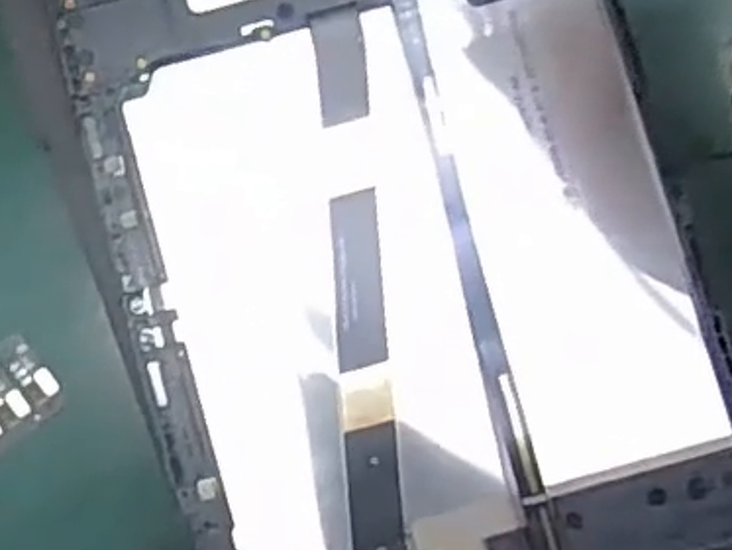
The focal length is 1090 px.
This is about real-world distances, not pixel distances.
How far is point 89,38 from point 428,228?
0.345ft

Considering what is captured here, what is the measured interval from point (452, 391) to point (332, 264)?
0.151 feet

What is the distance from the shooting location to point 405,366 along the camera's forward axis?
0.289 m

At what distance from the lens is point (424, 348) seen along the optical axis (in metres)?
0.291

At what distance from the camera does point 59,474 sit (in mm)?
305

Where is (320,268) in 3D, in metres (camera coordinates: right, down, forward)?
(-0.013, -0.002, 0.293)

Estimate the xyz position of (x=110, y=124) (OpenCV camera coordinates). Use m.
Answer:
(-0.069, -0.040, 0.288)

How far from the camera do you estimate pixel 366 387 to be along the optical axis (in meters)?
0.290

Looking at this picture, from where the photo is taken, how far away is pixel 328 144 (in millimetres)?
292

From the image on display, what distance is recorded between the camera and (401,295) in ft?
0.958

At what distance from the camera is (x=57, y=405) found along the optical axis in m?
0.306

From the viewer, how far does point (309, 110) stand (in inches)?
11.55

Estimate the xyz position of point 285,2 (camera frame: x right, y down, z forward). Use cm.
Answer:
(-2.2, -7.4, 29.3)

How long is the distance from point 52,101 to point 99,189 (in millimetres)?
28

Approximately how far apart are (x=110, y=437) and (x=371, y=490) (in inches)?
3.00

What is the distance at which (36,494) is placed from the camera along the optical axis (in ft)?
0.999
